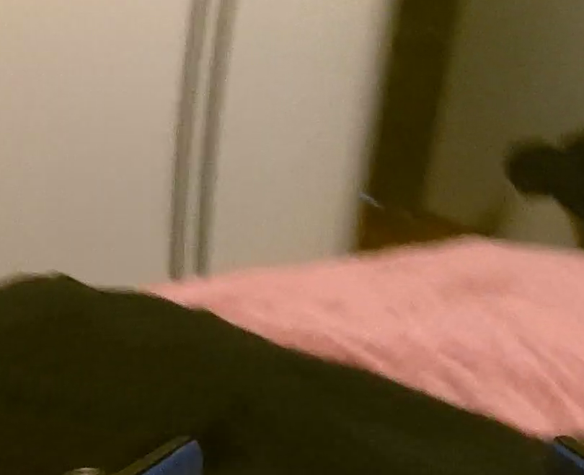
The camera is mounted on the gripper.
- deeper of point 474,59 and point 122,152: Point 474,59.
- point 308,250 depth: 1.5 metres.
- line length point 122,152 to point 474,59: 1.9 metres.
